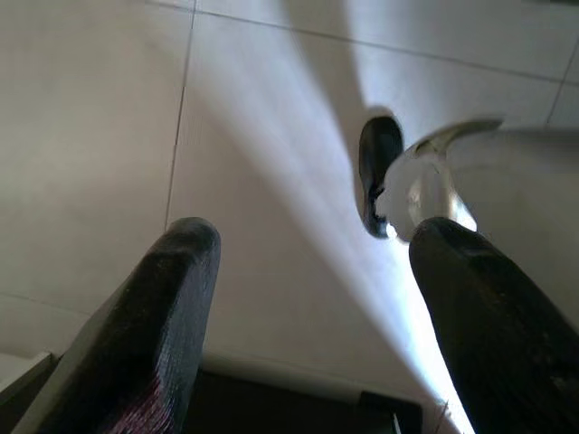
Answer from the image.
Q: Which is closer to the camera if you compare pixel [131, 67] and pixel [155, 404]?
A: pixel [155, 404]
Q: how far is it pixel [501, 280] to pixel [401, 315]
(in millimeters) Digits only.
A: 611
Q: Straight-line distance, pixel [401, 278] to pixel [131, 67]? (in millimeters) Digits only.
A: 566
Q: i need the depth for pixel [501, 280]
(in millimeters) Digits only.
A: 67
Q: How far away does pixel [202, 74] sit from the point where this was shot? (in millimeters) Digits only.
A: 588
